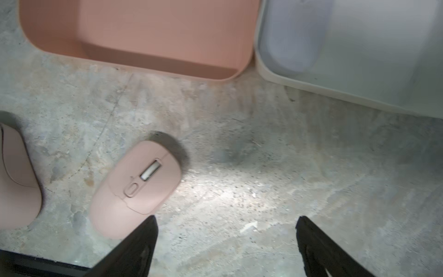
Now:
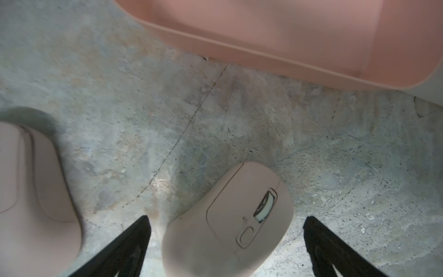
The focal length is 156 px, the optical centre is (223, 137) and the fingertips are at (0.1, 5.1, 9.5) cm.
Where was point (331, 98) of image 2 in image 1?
[215, 91]
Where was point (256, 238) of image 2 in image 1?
[141, 191]
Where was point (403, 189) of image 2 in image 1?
[285, 161]
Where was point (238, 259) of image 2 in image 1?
[126, 204]
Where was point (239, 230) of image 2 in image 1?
[126, 185]
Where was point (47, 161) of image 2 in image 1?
[15, 146]
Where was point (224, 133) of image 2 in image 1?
[136, 122]
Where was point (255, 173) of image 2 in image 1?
[146, 148]
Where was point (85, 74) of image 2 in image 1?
[38, 86]
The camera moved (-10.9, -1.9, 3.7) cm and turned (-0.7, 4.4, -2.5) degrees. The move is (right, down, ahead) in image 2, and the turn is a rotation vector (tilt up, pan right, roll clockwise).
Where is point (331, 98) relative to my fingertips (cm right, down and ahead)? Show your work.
Same point in image 1: (215, 91)
Lens distortion: small
With the camera's turn undone = (215, 91) rotated by (0.7, -4.4, 2.5) degrees = (205, 88)
Parallax in x = 205 - 331 = -126 px
Pixels from centre = 205 - 223 = -18 px
Depth = (focal length * move right - pixels from centre * move ahead) / parallax = (156 * (-10.9) - (-18) * 3.7) / (-126) = (-1700.4 - (-66.6)) / (-126) = -1633.8 / (-126) = 13.0 cm
Right of the camera ~ 9.0 cm
Down from the camera ~ -3.0 cm
From the fingertips = (right, down, depth) - fingertips = (9.0, -3.0, 13.0) - (0.1, 5.1, 9.5) = (8.9, -8.1, 3.5) cm
Is that point where the fingertips would close? no
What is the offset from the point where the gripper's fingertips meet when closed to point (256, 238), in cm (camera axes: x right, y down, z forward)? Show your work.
Same point in image 1: (141, 191)
Lens distortion: small
With the camera's turn undone = (141, 191) rotated by (0.7, -4.4, 2.5) degrees = (123, 187)
Parallax in x = 123 - 256 = -133 px
Pixels from centre = 123 - 223 = -100 px
Depth = (focal length * move right - pixels from centre * move ahead) / parallax = (156 * (-10.9) - (-100) * 3.7) / (-133) = (-1700.4 - (-370)) / (-133) = -1330.4 / (-133) = 10.0 cm
Right of the camera ~ 2.1 cm
Down from the camera ~ 6.0 cm
From the fingertips = (right, down, depth) - fingertips = (2.1, 6.0, 10.0) - (0.1, 5.1, 9.5) = (2.0, 0.9, 0.5) cm
Is that point where the fingertips would close? maybe
